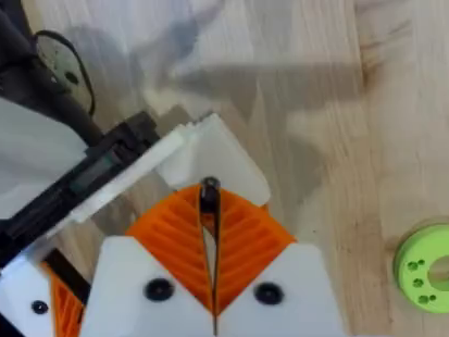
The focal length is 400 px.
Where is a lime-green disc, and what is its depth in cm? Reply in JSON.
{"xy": [440, 240], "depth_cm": 37.2}
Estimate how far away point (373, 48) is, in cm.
35.0
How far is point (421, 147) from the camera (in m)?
0.37
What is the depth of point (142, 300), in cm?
13.1
